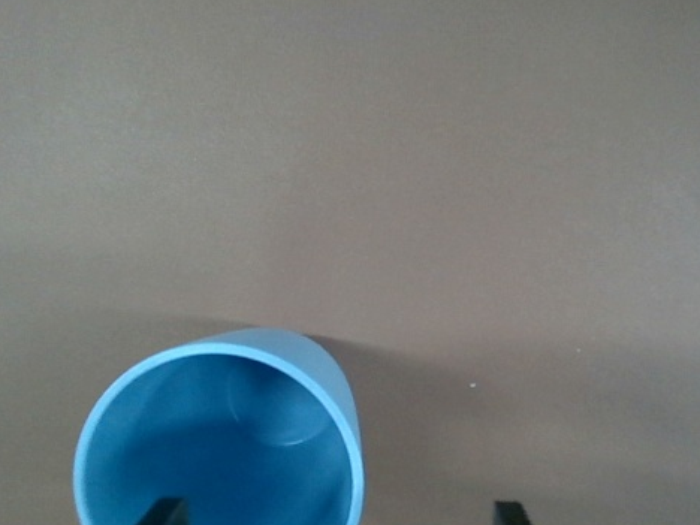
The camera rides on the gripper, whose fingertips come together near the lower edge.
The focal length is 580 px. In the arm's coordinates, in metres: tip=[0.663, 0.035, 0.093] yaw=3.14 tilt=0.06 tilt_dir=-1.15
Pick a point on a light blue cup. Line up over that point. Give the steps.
Light blue cup: at (235, 422)
Spot straight below the gripper: (345, 519)
Error right in the picture ≈ -0.057 m
Error up in the picture ≈ 0.004 m
Picture right, in the arm's axes = (cos(yaw), sin(yaw)) = (cos(3.14), sin(3.14)) = (-1.000, 0.002)
Picture up, in the arm's axes = (-sin(yaw), cos(yaw)) = (-0.002, -1.000)
Move = error right * picture right + error up * picture up = -0.057 * (-1.000, 0.002) + 0.004 * (-0.002, -1.000) = (0.057, -0.004) m
New position = tip + move = (0.663, 0.035) + (0.057, -0.004) = (0.720, 0.031) m
Distance to move = sqrt(0.057^2 + (-0.004)^2) = 0.057 m
Lined up to begin with (within 0.02 m)? 0.057 >= 0.02, so no
